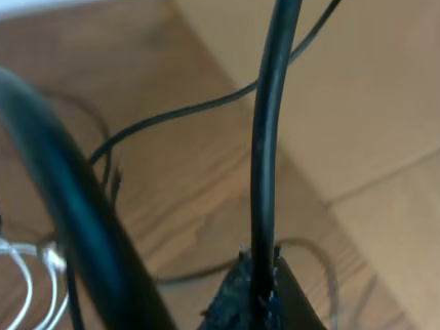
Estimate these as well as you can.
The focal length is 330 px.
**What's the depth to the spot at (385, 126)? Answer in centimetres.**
34.3 cm

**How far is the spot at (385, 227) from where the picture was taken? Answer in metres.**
0.401 m

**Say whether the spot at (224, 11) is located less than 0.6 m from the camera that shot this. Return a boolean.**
true

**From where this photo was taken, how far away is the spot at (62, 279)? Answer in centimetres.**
32.8 cm

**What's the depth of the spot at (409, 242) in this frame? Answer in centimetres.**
38.2 cm

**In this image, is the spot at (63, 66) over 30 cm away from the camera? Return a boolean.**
true

